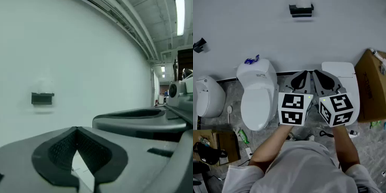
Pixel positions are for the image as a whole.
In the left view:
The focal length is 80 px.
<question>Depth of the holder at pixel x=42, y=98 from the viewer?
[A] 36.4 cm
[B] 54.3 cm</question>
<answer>[B] 54.3 cm</answer>
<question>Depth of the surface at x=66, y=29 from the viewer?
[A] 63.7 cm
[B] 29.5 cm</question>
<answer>[A] 63.7 cm</answer>
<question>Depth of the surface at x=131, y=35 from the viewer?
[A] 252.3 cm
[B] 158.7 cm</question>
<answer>[B] 158.7 cm</answer>
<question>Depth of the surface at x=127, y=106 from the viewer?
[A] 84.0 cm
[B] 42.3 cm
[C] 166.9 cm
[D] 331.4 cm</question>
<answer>[C] 166.9 cm</answer>
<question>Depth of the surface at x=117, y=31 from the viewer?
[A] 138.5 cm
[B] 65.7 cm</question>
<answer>[A] 138.5 cm</answer>
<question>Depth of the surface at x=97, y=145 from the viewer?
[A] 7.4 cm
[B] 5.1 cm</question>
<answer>[A] 7.4 cm</answer>
